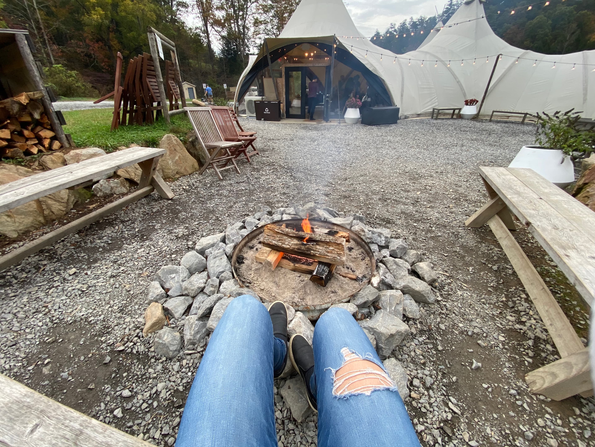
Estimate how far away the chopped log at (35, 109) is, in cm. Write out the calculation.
Edge pixels: (27, 103), (40, 117)
Physical size ≈ 25.4 cm
Apparent size = √((40 - 27)² + (117 - 103)²) = 19 px
Focal length ≈ 250 px
Depth = focal length · physical size / apparent size = 250 · 25.4 / 19 = 334.2 cm
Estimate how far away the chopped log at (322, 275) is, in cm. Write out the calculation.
Edge pixels: (328, 262), (317, 284)
Physical size ≈ 18.8 cm
Apparent size = √((328 - 317)² + (284 - 262)²) = 25 px
Depth = focal length · physical size / apparent size = 250 · 18.8 / 25 = 188.0 cm
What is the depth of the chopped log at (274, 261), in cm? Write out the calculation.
Edge pixels: (282, 252), (272, 269)
Physical size ≈ 17.4 cm
Apparent size = √((282 - 272)² + (269 - 252)²) = 20 px
Depth = focal length · physical size / apparent size = 250 · 17.4 / 20 = 217.5 cm
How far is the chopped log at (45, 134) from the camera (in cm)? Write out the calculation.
Edge pixels: (35, 133), (55, 135)
Physical size ≈ 27.4 cm
Apparent size = √((55 - 35)² + (135 - 133)²) = 20 px
Depth = focal length · physical size / apparent size = 250 · 27.4 / 20 = 342.5 cm
